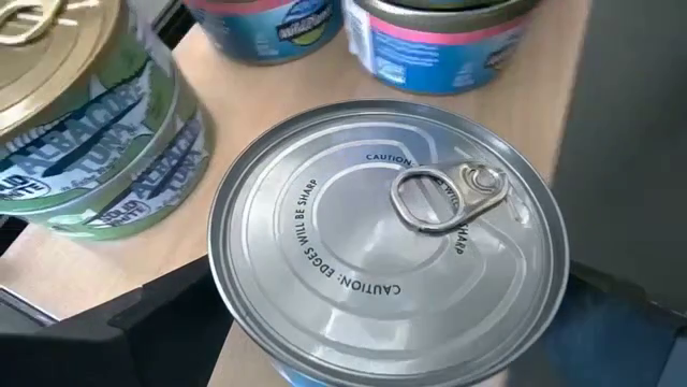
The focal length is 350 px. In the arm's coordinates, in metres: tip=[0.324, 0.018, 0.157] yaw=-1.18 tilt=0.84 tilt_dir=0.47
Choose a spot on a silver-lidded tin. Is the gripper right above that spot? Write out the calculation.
Silver-lidded tin: pixel (388, 268)
Where the gripper would land: (378, 257)
Error right in the image ≈ 0.001 m
Error up in the image ≈ -0.012 m
Image right, in the arm's axes = (cos(yaw), sin(yaw)) = (cos(-1.18), sin(-1.18)) = (0.381, -0.925)
Image up, in the arm's axes = (-sin(yaw), cos(yaw)) = (0.925, 0.381)
Move = error right × image right + error up × image up = 0.001 × (0.381, -0.925) + (-0.012) × (0.925, 0.381) = (-0.011, -0.005) m
Goal = tip + move = (0.324, 0.018) + (-0.011, -0.005) = (0.313, 0.013) m
Distance to move = √((-0.011)² + (-0.005)²) = 0.012 m
Lined up (within 0.02 m)? 0.012 < 0.02, so yes
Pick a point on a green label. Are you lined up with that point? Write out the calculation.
Green label: pixel (74, 128)
Where the gripper would land: (378, 257)
Error right in the image ≈ -0.085 m
Error up in the image ≈ 0.027 m
Image right, in the arm's axes = (cos(yaw), sin(yaw)) = (cos(-1.18), sin(-1.18)) = (0.381, -0.925)
Image up, in the arm's axes = (-sin(yaw), cos(yaw)) = (0.925, 0.381)
Move = error right × image right + error up × image up = -0.085 × (0.381, -0.925) + 0.027 × (0.925, 0.381) = (-0.007, 0.089) m
Goal = tip + move = (0.324, 0.018) + (-0.007, 0.089) = (0.317, 0.107) m
Distance to move = √((-0.007)² + 0.089²) = 0.089 m
Lined up (within 0.02 m)? 0.089 ≥ 0.02, so no
